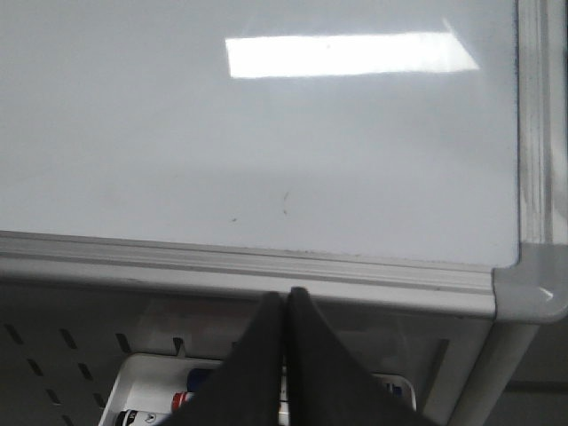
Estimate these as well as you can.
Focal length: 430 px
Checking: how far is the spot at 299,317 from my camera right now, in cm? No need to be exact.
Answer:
approximately 10 centimeters
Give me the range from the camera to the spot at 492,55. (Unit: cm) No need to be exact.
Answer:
approximately 19 centimeters
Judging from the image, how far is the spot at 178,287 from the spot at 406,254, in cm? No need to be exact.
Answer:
approximately 10 centimeters
